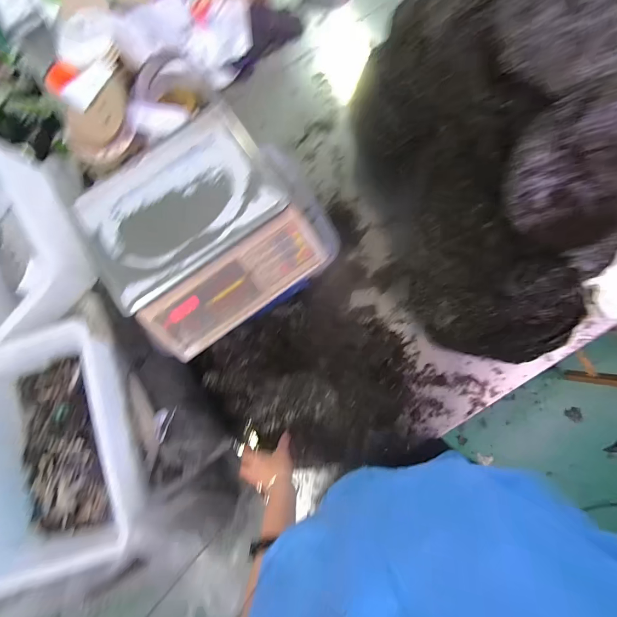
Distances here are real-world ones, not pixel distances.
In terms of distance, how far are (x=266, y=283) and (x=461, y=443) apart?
113.0cm

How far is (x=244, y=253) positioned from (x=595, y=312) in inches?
29.96

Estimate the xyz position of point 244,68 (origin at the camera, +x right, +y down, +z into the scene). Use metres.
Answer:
(-0.173, -0.645, 0.878)

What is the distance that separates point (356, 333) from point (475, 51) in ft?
1.683

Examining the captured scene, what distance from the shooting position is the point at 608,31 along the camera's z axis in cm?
42.1

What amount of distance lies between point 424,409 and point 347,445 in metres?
0.185

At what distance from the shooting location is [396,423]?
70.8 cm

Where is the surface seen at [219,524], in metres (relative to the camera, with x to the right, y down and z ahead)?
(-0.233, 0.564, 0.853)

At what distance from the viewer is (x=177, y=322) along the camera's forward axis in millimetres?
555

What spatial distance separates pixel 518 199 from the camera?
17.51 inches

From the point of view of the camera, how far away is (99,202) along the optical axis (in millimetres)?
536

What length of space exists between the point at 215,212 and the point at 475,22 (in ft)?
1.494

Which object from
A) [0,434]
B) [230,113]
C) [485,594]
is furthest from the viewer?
[0,434]

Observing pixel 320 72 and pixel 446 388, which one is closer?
pixel 446 388

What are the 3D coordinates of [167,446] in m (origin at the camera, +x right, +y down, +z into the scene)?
(-0.256, 0.251, 0.593)

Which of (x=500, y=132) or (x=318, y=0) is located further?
(x=318, y=0)

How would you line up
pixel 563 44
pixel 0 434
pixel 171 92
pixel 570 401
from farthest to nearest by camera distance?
1. pixel 570 401
2. pixel 171 92
3. pixel 0 434
4. pixel 563 44

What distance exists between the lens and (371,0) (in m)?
0.891

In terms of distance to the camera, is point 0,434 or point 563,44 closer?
point 563,44

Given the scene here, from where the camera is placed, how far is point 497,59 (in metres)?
0.418

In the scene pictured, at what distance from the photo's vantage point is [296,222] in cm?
54.0

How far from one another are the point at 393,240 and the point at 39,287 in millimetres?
742

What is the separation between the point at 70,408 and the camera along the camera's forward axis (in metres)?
0.587
